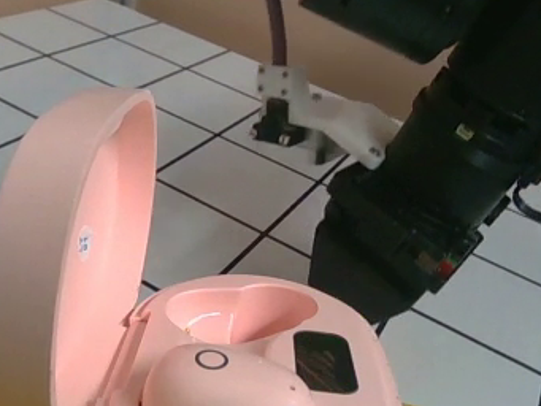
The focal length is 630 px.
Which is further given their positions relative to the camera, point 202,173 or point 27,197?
point 202,173

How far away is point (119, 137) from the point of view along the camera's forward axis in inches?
3.72

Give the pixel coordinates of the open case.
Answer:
(67,267)

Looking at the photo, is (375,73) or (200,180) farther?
(375,73)

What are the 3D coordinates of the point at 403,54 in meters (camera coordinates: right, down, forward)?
(0.055, -0.061, 0.264)

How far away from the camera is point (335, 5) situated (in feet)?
0.818

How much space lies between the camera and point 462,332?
40.7 centimetres

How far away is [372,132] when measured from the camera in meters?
0.317

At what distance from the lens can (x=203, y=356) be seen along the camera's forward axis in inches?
2.98

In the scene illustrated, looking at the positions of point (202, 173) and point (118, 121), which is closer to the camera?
point (118, 121)

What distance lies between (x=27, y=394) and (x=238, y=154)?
18.61 inches

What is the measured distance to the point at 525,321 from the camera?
43.4 centimetres

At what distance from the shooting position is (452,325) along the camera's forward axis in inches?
16.10

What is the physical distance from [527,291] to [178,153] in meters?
0.284

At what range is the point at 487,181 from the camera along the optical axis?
275 millimetres

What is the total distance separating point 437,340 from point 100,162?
341 mm

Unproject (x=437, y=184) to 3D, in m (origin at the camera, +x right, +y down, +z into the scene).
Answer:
(0.073, -0.008, 0.283)

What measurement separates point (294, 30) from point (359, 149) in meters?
0.488
